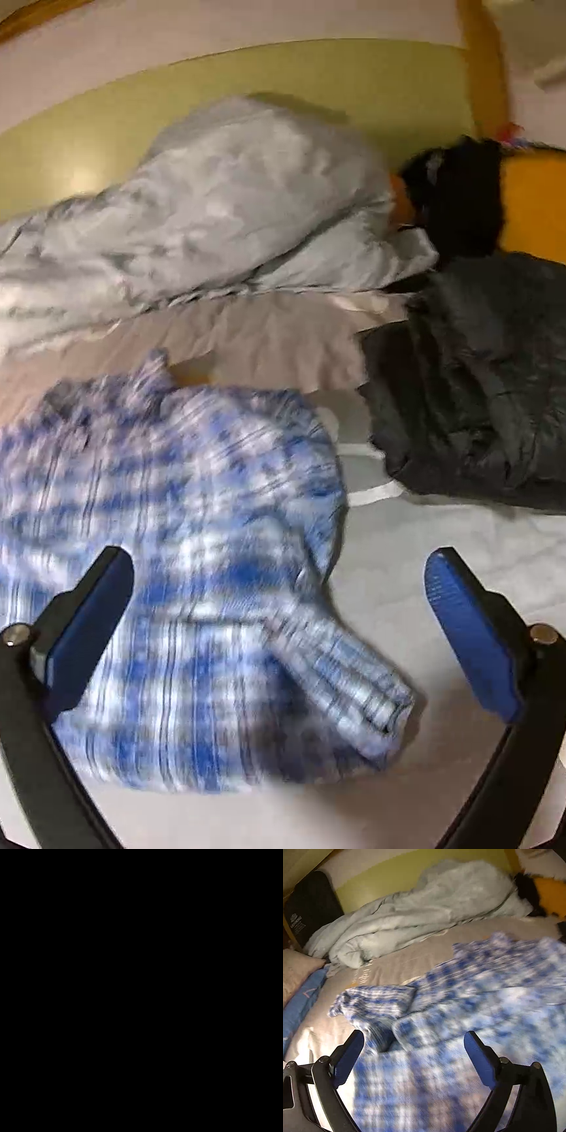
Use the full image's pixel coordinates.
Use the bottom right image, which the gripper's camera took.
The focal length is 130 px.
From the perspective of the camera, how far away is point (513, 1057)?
13.2 cm

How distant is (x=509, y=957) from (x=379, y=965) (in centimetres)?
46.2

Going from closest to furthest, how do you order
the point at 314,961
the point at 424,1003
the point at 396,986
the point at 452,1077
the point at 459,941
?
the point at 452,1077, the point at 424,1003, the point at 396,986, the point at 459,941, the point at 314,961

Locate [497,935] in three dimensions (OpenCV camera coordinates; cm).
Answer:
(23.1, -17.0, 34.9)

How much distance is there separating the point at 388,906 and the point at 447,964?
49.6cm

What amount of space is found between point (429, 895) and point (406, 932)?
0.761ft

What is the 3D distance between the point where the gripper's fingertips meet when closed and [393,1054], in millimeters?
83

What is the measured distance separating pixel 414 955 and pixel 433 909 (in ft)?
0.767

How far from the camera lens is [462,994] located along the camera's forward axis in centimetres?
26.1

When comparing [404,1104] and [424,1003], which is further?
[424,1003]

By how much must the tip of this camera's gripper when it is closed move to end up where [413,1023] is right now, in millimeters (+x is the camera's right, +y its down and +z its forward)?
(-5, 12, 73)

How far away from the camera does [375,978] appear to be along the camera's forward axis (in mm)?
445

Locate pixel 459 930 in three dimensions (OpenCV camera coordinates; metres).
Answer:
(0.154, -0.255, 0.510)

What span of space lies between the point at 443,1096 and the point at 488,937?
46.9 centimetres

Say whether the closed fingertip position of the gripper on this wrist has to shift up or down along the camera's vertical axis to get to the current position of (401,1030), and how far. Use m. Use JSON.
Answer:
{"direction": "down", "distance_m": 0.023}

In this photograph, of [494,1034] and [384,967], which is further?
[384,967]

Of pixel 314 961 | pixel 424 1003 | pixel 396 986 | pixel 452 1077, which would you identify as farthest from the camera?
pixel 314 961

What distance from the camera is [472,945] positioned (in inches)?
15.38

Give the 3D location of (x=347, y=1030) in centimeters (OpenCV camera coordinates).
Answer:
(-19.3, 10.2, 28.8)

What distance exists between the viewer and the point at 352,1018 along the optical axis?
0.825ft

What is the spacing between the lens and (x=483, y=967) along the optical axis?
0.295 metres

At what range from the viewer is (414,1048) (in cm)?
18.7

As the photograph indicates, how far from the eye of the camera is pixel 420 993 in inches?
12.25

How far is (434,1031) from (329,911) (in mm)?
1036

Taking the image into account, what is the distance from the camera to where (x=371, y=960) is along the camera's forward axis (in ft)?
1.905

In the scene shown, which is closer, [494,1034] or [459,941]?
[494,1034]

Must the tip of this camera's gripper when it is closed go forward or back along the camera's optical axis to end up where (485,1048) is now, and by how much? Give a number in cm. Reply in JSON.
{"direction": "back", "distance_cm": 4.5}
